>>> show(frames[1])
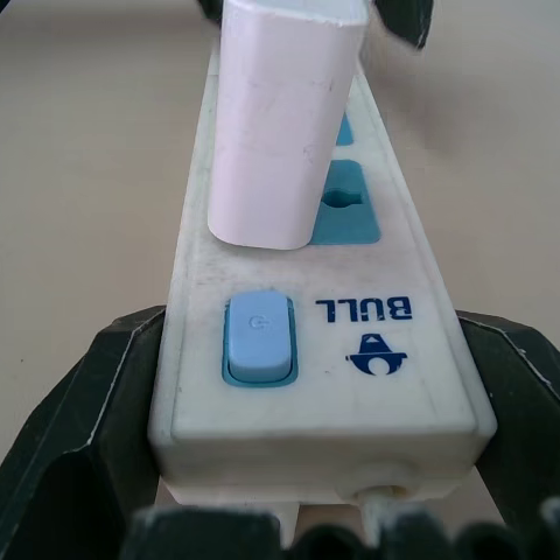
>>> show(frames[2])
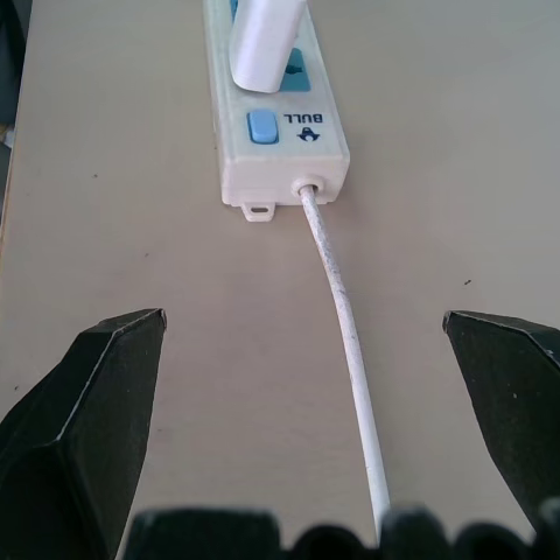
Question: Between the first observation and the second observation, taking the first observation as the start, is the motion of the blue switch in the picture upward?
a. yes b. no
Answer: a

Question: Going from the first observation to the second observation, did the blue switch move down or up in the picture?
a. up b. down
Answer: a

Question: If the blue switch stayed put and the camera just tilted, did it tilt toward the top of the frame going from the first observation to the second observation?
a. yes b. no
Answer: b

